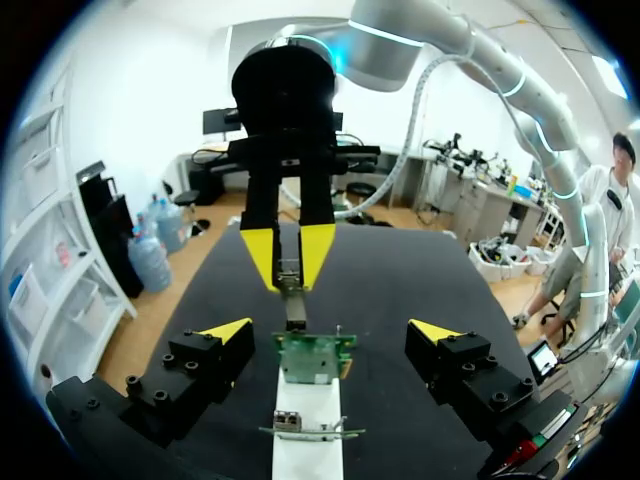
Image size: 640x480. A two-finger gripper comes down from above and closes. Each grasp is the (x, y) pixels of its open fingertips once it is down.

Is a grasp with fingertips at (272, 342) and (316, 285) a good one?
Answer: Yes

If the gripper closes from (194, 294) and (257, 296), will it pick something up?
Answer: No

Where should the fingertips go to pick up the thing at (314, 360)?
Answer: [[282, 331], [308, 293]]

